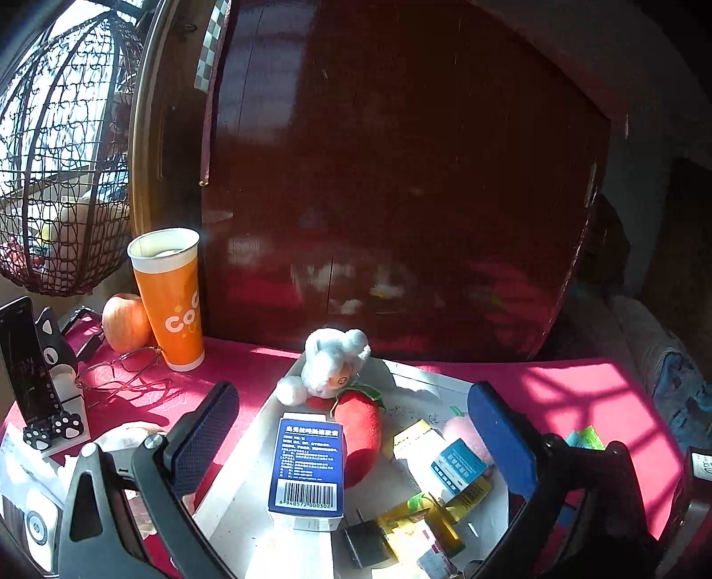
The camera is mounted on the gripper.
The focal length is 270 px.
[request] nearer the camera? the white plush toy at column 329, row 363 or the spot at pixel column 526, row 209
[reply] The white plush toy at column 329, row 363
[request] Depth check: is the apple at column 124, row 323 in front of the blue medicine box at column 309, row 463 from the camera's point of view? True or false?
[reply] False
[request] Quick one: depth of the dark wooden cabinet at column 401, row 178? Use inches.
[reply] About 10.9 inches
[request] depth from camera for the orange paper cup at column 171, row 294
Use inches.
[reply] About 9.6 inches
[request] Next: the spot at pixel column 289, row 509 or the spot at pixel column 552, row 188, which is closer to the camera?
[reply] The spot at pixel column 289, row 509
[request] So which is further, the spot at pixel column 391, row 241 or the red plush chili at column 361, row 432?
[reply] The spot at pixel column 391, row 241
[request] What's the distance from my viewpoint to the spot at pixel column 269, row 423? Use inches.
[reply] About 10.0 inches
